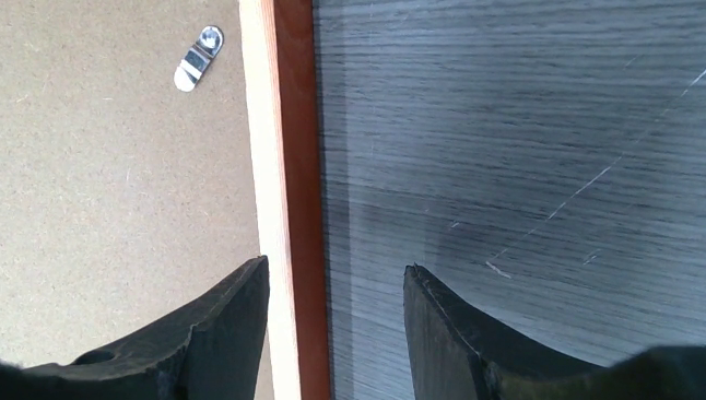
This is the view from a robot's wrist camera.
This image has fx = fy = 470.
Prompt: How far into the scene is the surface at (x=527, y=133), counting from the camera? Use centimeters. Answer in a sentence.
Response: The camera sees the surface at (x=527, y=133) at a depth of 13.1 centimetres.

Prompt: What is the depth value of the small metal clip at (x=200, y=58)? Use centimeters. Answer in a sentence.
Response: The distance between the lens and the small metal clip at (x=200, y=58) is 17.7 centimetres.

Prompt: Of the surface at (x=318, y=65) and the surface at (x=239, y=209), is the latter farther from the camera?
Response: Yes.

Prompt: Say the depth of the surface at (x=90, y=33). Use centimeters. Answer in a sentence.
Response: The distance from the camera to the surface at (x=90, y=33) is 21.2 centimetres.

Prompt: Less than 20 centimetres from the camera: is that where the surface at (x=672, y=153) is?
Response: Yes.

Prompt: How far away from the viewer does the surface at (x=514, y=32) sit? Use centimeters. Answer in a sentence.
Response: The camera is separated from the surface at (x=514, y=32) by 12.6 centimetres.

